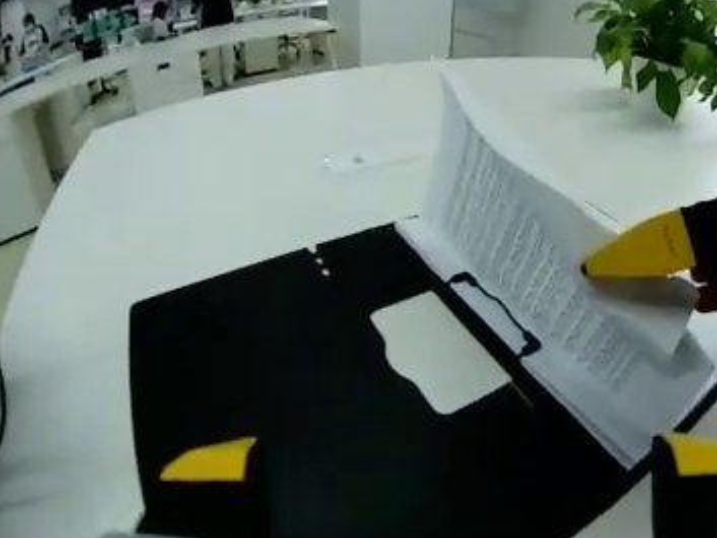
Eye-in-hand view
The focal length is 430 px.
**Question:** Next, the distance between the surface at (590, 86) and the surface at (583, 135). [mm] No need to be exact.
**Answer:** 436mm

**Question:** Report the depth value at the surface at (326, 520). [mm] No need to be exact.
**Answer:** 207mm

**Question:** Would the surface at (590, 236) be farther from the viewpoint than the surface at (419, 467)? Write 1 for yes and 0 for no.
**Answer:** 0

**Question:** Tell me the distance from the viewpoint to the surface at (344, 5). [mm] No need to be exact.
**Answer:** 2599mm

**Question:** Find the distance between the surface at (583, 135) and the camera. [mm] No need to be exact.
**Answer:** 620mm

**Question:** Farther one, the surface at (496, 392) or the surface at (590, 86)?
**Answer:** The surface at (590, 86)

**Question:** What distance is there between the surface at (419, 467) and the surface at (344, 5) in mm? No need to be exact.
**Answer:** 3073mm

